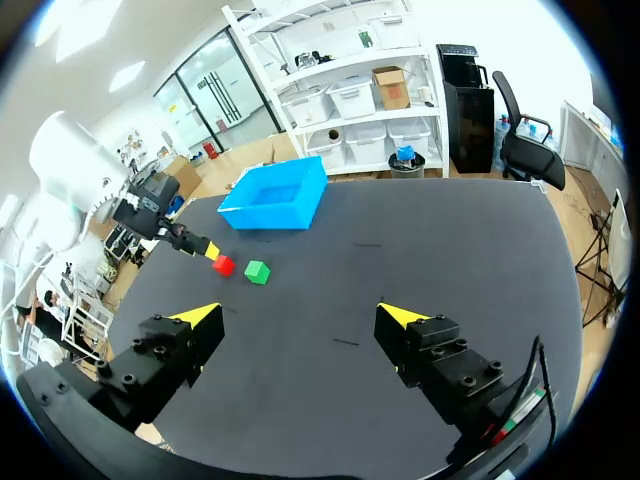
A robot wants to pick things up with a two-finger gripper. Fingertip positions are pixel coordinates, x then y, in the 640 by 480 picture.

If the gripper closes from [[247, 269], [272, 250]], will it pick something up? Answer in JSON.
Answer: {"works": false, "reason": "slips"}

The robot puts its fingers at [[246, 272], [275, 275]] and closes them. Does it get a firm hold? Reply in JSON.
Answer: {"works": true}

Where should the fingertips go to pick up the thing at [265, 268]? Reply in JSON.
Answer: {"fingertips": [[246, 283], [273, 266]]}

